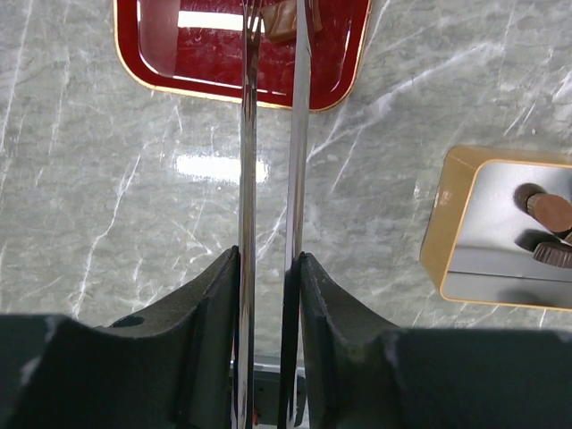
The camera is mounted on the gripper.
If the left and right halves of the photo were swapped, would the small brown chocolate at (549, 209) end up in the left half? Yes.
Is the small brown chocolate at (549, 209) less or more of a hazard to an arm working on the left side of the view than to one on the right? Less.
